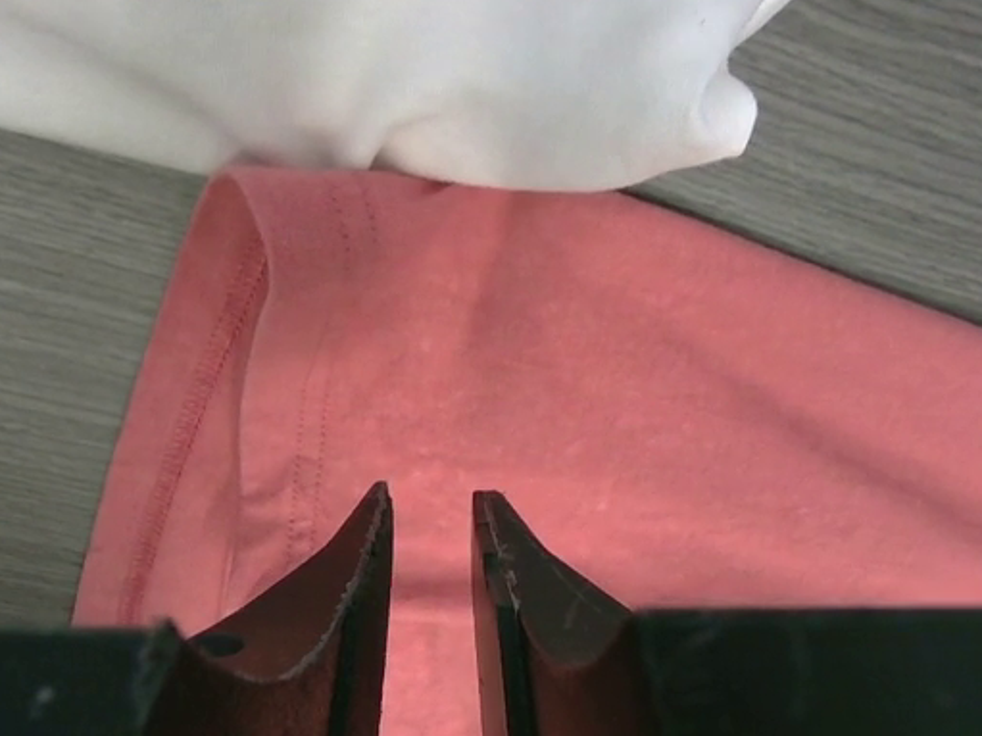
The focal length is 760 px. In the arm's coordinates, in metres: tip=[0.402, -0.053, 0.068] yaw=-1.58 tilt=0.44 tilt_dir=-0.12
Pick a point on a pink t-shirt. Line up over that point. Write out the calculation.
Pink t-shirt: pixel (717, 421)
Spot straight below the gripper: (428, 389)
Gap right in the picture ≈ 0.078 m
Gap up in the picture ≈ -0.011 m
Picture right, in the arm's axes = (cos(yaw), sin(yaw)) = (cos(-1.58), sin(-1.58)) = (-0.009, -1.000)
Picture up, in the arm's axes = (-sin(yaw), cos(yaw)) = (1.000, -0.009)
Move = gap right × picture right + gap up × picture up = 0.078 × (-0.009, -1.000) + (-0.011) × (1.000, -0.009) = (-0.012, -0.078) m
New position = tip + move = (0.402, -0.053) + (-0.012, -0.078) = (0.390, -0.131) m
Length of the move = √((-0.012)² + (-0.078)²) = 0.079 m
Lined up before the move (within 0.02 m)? 0.079 ≥ 0.02, so no
